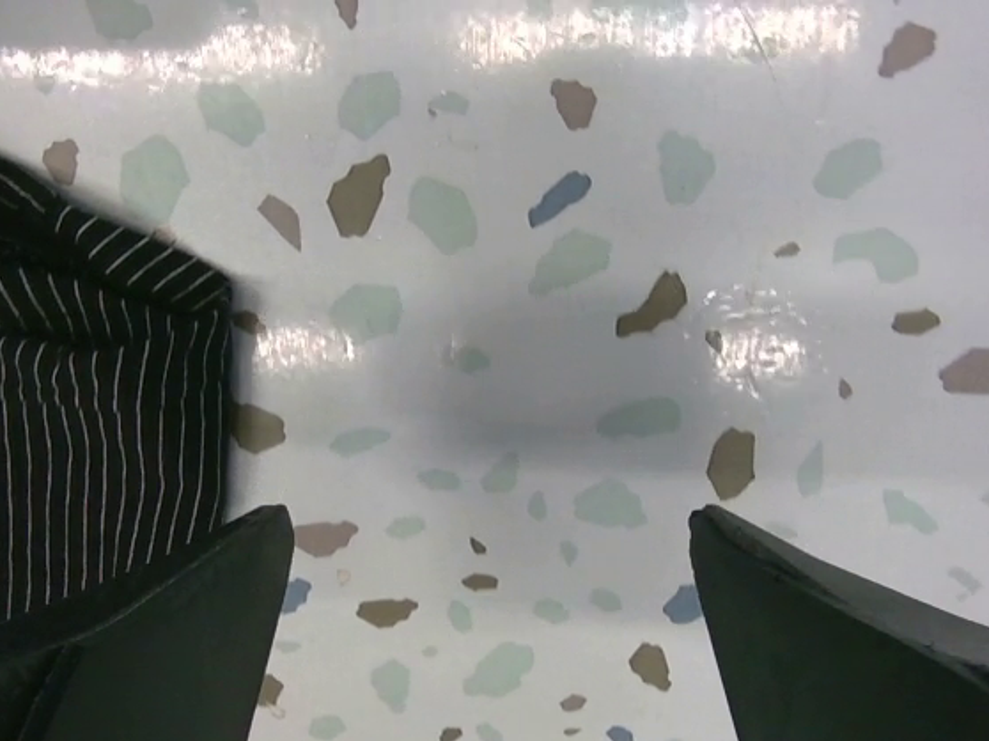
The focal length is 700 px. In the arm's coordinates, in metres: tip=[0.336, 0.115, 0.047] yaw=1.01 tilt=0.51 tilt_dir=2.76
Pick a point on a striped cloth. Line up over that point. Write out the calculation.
Striped cloth: at (71, 335)
Going straight down, the gripper lands at: (501, 450)
Gap right in the image ≈ -0.104 m
Gap up in the image ≈ 0.032 m
Image right, in the arm's axes = (cos(yaw), sin(yaw)) = (cos(1.01), sin(1.01)) = (0.532, 0.847)
Image up, in the arm's axes = (-sin(yaw), cos(yaw)) = (-0.847, 0.532)
Move = gap right × image right + gap up × image up = -0.104 × (0.532, 0.847) + 0.032 × (-0.847, 0.532) = (-0.082, -0.071) m
New position = tip + move = (0.336, 0.115) + (-0.082, -0.071) = (0.254, 0.044) m
Distance to move = √((-0.082)² + (-0.071)²) = 0.108 m
Lined up before the move (within 0.02 m)? 0.108 ≥ 0.02, so no
